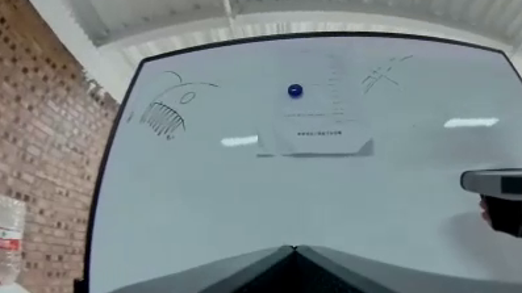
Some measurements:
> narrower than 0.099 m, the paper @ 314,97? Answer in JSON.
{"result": false}
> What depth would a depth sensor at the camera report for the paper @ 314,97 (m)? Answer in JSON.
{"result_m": 0.376}
